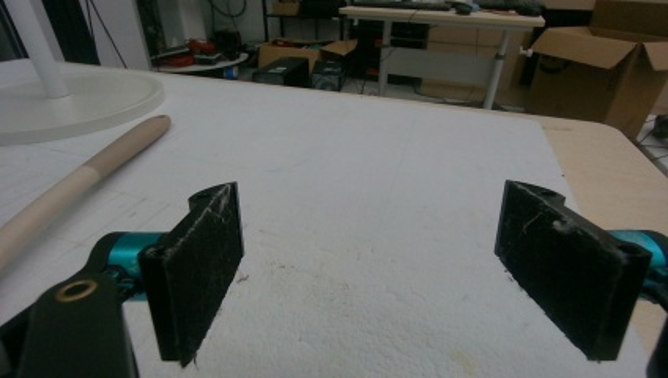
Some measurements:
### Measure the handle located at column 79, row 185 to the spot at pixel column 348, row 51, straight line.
2570 millimeters

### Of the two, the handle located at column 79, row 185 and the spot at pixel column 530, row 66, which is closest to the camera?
The handle located at column 79, row 185

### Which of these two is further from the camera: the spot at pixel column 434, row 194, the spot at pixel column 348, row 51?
The spot at pixel column 348, row 51

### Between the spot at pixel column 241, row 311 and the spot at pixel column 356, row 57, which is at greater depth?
The spot at pixel column 356, row 57

